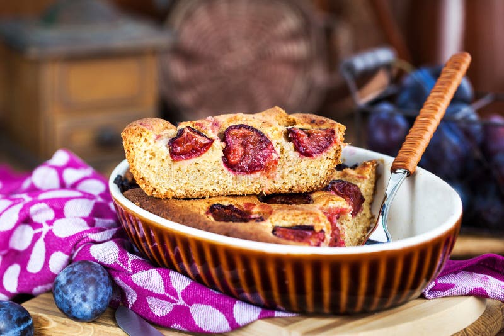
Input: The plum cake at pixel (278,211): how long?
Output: 130 mm
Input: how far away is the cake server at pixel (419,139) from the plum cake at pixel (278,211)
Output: 94 mm
